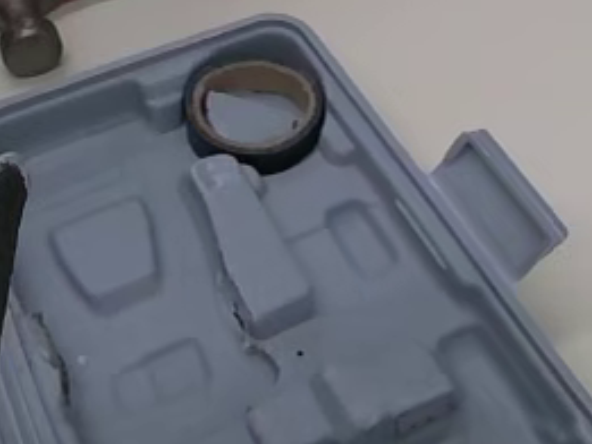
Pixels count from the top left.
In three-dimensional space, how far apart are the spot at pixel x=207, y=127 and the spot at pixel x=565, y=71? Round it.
13 centimeters

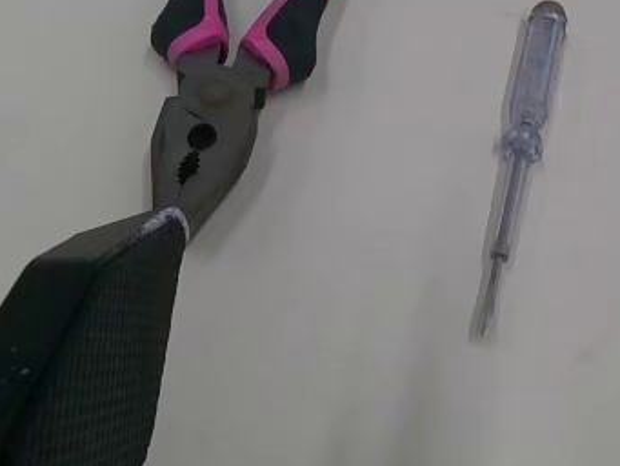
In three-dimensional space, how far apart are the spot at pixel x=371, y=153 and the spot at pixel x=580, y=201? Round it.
6 centimeters

